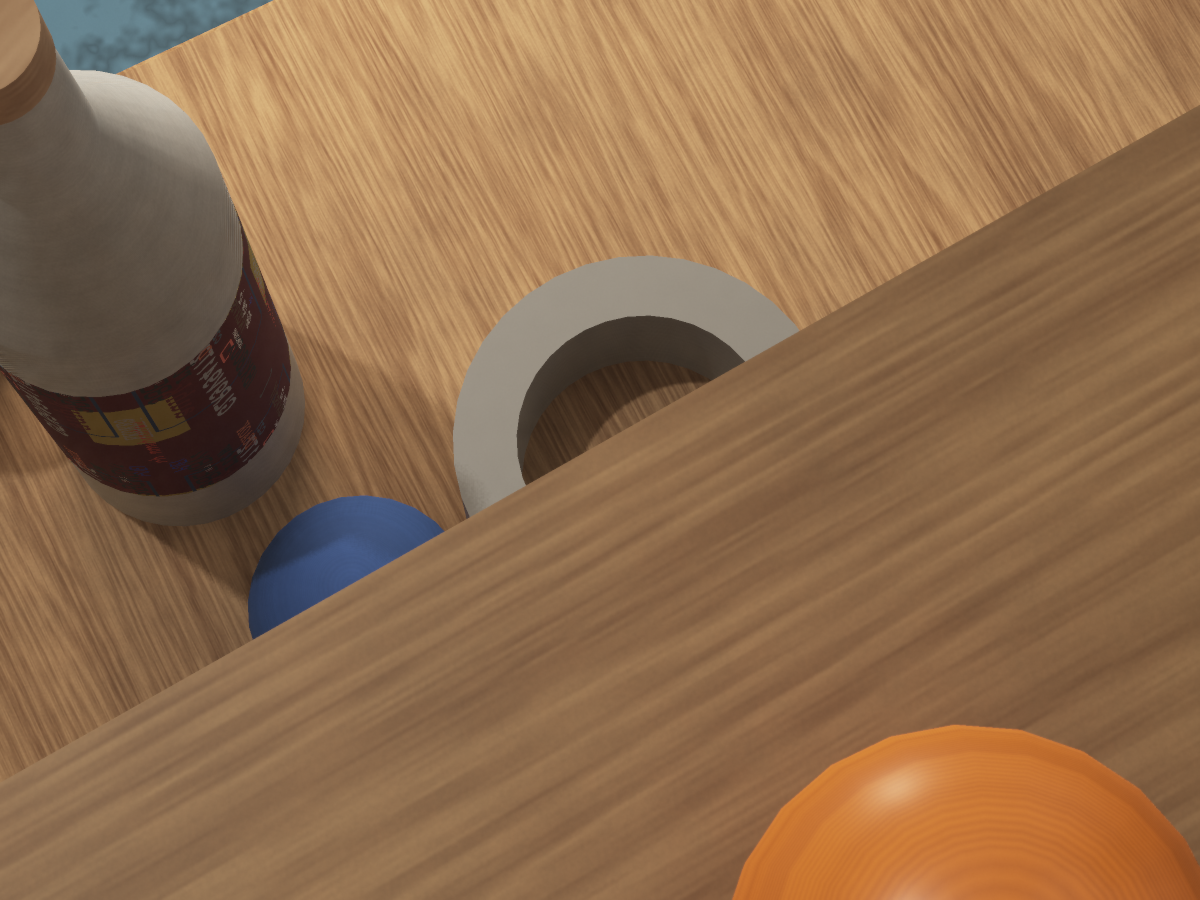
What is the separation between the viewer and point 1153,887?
1.199 ft

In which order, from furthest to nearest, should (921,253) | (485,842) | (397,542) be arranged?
(921,253) → (397,542) → (485,842)

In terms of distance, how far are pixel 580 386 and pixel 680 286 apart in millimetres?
60

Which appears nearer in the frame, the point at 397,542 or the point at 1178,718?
the point at 1178,718

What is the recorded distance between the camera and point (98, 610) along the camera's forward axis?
0.868 metres

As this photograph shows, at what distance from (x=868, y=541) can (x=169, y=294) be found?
300mm

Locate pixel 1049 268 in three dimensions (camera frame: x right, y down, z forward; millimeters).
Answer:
(71, -29, 447)

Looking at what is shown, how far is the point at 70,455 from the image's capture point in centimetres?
81.9

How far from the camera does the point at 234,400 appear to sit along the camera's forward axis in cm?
78.5

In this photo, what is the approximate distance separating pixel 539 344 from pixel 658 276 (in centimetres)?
4.1

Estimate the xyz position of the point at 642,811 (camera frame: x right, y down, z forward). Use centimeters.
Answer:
(0.6, 5.5, 42.6)

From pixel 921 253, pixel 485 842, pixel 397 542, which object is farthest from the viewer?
pixel 921 253

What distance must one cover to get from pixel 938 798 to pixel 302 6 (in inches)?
23.55

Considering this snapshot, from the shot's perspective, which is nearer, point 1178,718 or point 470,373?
point 1178,718

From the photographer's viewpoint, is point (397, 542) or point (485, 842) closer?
point (485, 842)

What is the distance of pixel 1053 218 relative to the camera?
0.449 metres

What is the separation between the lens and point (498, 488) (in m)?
0.827

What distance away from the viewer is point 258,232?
898 mm

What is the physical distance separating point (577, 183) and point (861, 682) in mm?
489

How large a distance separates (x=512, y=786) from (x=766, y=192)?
49.6 centimetres

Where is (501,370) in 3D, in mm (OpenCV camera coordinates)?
(-29, -24, 836)

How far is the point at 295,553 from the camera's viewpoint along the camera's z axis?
811 mm

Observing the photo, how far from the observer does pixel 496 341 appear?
83.9 cm
